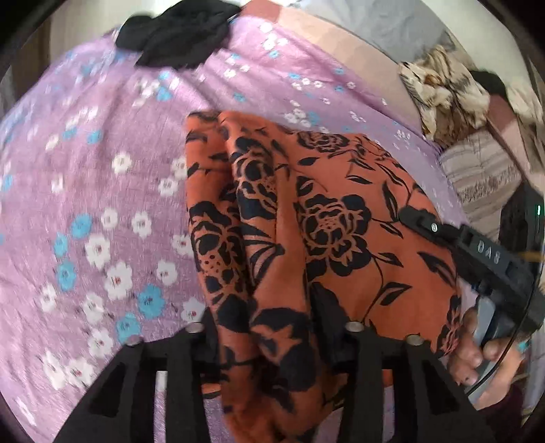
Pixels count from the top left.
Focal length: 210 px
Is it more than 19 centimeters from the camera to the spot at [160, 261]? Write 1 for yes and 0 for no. 0
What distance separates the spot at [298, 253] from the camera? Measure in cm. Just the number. 10.6
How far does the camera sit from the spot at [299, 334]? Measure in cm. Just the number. 7.8
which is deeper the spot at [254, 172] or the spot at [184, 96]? spot at [184, 96]
